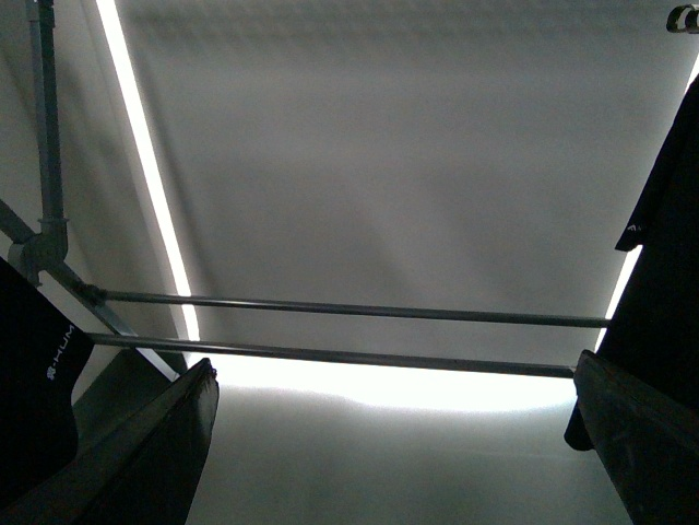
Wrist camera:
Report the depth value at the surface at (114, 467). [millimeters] The camera is 66 mm from the surface at (114, 467).
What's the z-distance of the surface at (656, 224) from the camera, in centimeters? Close to 68.3 cm.
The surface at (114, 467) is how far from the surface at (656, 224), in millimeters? ~815 mm
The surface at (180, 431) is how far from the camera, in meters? Around 0.080 m.
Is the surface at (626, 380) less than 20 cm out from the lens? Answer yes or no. Yes
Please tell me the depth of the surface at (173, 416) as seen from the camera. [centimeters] It's about 7.8 cm away.
